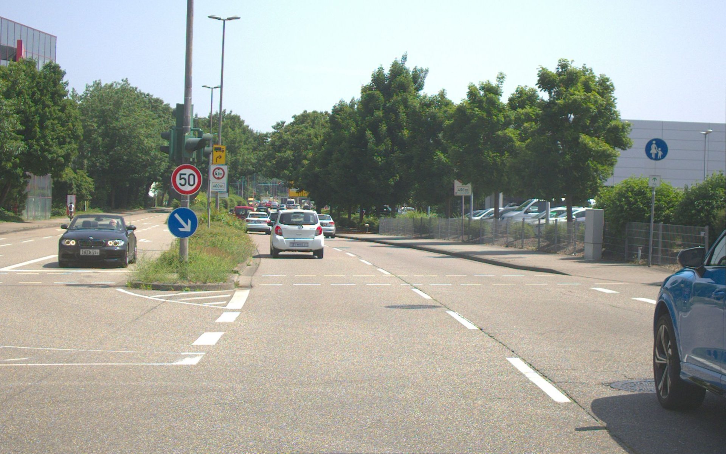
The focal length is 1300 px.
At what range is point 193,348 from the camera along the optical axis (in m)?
13.7

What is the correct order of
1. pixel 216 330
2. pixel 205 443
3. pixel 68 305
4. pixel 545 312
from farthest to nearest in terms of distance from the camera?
pixel 68 305 > pixel 545 312 > pixel 216 330 > pixel 205 443

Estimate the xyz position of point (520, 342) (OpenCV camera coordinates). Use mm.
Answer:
(1780, 1329, 14429)

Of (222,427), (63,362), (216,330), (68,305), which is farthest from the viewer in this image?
(68,305)

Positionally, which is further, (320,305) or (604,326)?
(320,305)

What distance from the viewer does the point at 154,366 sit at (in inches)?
481

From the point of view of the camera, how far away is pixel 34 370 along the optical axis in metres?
11.8

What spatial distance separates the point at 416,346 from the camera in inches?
552

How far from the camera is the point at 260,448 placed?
8144 millimetres

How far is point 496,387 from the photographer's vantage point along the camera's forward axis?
10803 millimetres

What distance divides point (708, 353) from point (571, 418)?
1.20 metres

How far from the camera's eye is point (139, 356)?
13.0 meters

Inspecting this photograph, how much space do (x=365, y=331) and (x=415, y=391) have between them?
513 cm

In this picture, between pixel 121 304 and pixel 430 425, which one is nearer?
pixel 430 425

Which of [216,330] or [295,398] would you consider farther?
[216,330]

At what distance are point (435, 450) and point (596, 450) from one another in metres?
0.99

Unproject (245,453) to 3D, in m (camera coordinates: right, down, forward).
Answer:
(-0.70, 1.39, 7.87)

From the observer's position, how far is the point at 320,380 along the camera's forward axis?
443 inches

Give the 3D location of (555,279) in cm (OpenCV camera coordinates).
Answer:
(414, 121, 2750)

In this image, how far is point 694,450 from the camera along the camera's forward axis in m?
8.08

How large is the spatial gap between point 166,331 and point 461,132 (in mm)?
43460

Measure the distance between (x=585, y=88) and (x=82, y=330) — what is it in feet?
98.1

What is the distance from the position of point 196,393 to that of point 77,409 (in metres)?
1.18
